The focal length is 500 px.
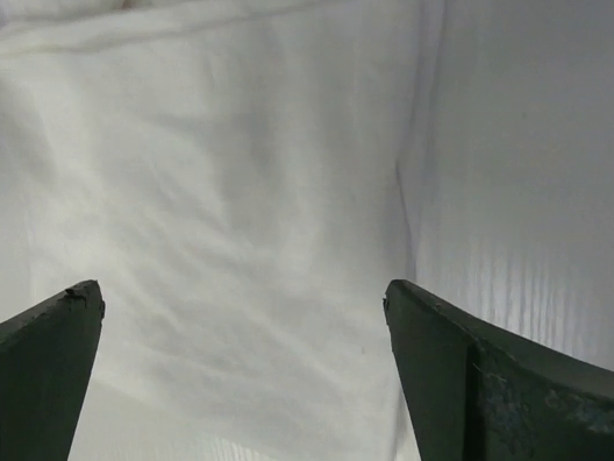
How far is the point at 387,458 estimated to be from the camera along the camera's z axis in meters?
0.25

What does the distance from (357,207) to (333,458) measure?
0.432 feet

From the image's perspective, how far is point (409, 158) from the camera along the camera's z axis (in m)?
0.20

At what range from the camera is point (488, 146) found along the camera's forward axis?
19.0 cm

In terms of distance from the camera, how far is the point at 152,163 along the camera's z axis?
0.800 feet

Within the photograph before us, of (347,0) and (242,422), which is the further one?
(242,422)

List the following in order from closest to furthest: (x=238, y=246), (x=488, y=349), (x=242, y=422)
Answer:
(x=488, y=349), (x=238, y=246), (x=242, y=422)

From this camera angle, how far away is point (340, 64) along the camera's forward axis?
19.9 cm

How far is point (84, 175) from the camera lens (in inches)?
10.32

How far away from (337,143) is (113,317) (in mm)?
172

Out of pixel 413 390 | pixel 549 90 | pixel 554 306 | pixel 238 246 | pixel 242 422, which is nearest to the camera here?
pixel 413 390

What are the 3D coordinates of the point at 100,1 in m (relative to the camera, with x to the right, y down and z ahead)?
(-0.098, -0.108, 0.226)

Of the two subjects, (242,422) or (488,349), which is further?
(242,422)

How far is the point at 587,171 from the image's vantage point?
0.595 feet

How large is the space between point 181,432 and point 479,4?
0.27 metres

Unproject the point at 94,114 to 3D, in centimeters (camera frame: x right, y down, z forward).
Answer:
(-11.0, -6.0, 24.8)

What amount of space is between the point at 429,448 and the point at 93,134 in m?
0.22

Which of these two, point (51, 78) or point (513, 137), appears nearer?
point (513, 137)

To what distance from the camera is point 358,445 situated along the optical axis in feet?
0.82

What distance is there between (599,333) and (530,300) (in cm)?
2.5

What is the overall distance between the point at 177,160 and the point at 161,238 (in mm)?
44

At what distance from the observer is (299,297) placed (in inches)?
9.31

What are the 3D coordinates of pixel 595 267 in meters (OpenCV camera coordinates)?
(0.100, 0.013, 0.189)
